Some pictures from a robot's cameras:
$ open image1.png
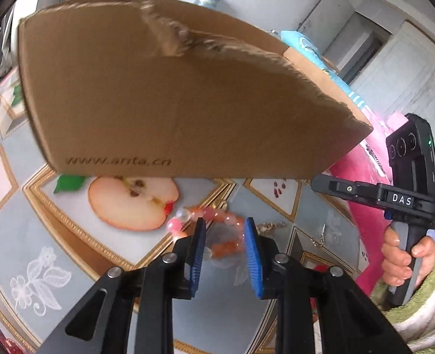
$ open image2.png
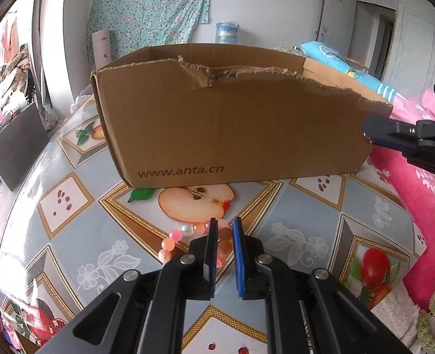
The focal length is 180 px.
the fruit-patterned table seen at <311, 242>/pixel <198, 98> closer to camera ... Pixel <198, 98>
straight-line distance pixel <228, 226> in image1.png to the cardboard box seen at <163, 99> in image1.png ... 0.115 m
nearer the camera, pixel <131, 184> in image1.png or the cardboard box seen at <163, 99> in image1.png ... The cardboard box seen at <163, 99> in image1.png
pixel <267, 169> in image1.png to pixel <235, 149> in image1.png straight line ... 0.059 m
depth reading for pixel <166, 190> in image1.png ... 0.151 m
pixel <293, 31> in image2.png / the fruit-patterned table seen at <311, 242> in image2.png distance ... 2.407 m
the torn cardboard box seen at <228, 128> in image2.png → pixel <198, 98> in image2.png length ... 0.035 m
